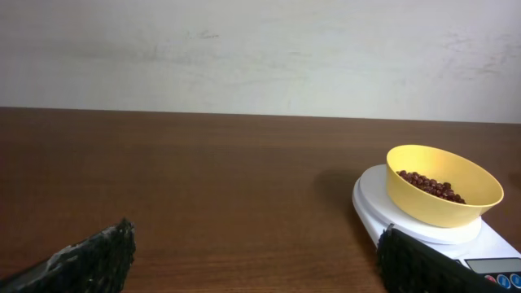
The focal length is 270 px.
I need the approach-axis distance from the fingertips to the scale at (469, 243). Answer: 14.7 centimetres
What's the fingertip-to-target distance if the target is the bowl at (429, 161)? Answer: 34.2 centimetres
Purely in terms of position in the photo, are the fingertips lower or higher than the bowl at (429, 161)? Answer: lower
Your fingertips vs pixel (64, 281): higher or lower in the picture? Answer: higher
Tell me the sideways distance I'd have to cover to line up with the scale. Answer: 23.6 centimetres to the right
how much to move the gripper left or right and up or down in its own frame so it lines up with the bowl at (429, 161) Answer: 22.6 centimetres to the right / 10.0 centimetres down
